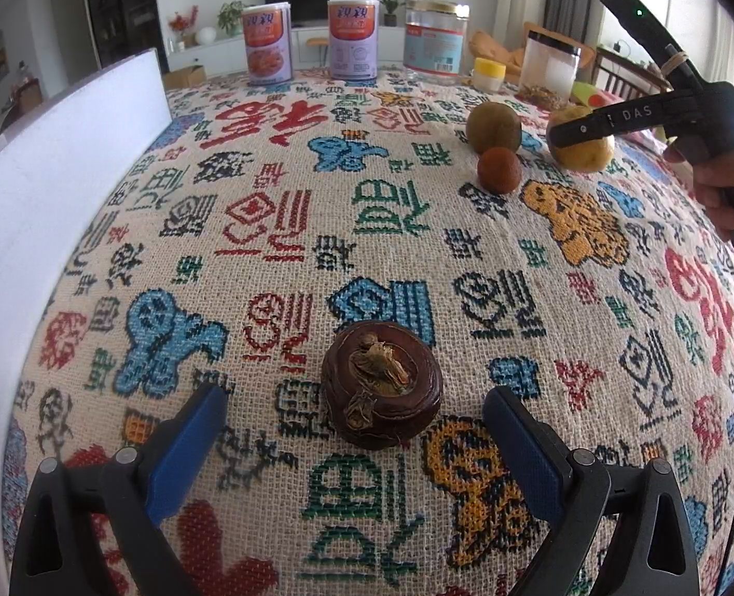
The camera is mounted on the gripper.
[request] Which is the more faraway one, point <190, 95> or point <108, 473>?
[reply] point <190, 95>
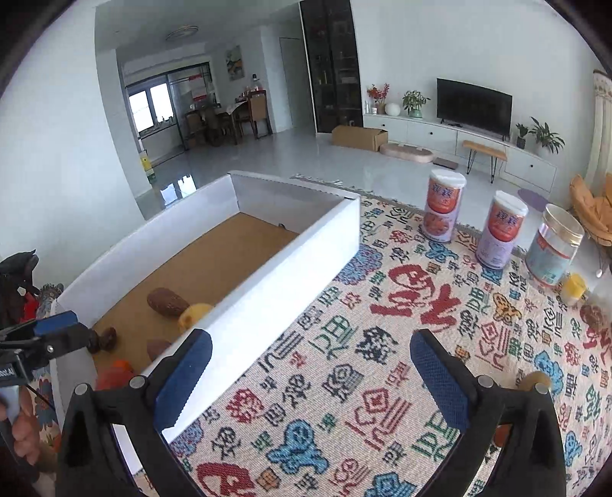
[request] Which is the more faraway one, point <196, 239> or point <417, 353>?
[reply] point <196, 239>
